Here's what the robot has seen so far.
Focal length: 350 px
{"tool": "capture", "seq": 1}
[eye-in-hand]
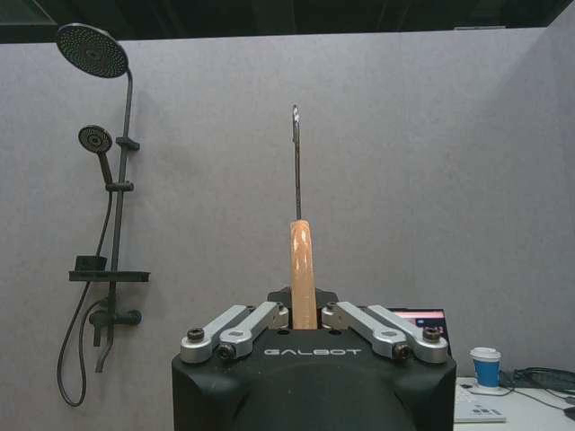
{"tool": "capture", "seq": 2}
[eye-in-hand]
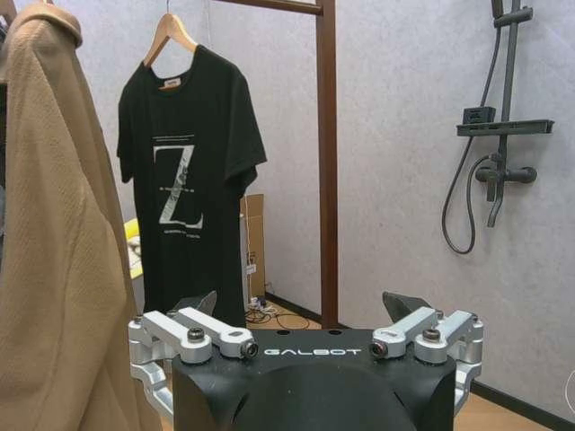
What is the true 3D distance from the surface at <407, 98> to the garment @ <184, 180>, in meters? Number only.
1.18
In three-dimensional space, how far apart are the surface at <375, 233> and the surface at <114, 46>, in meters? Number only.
1.97
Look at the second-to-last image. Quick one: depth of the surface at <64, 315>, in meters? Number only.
1.41
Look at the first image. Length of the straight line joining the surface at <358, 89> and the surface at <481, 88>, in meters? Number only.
0.52
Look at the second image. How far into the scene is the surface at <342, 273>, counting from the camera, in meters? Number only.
1.95
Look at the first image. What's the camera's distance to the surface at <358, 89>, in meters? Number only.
1.51
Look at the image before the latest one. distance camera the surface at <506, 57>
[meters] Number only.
1.51
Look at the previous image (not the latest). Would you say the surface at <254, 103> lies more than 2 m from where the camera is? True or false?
false
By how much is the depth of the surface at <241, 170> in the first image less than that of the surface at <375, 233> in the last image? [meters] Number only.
0.28
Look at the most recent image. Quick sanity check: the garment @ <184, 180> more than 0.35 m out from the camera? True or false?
true
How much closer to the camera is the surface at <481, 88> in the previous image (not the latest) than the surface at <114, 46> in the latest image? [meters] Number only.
0.71
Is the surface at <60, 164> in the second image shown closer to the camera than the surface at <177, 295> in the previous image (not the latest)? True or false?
true
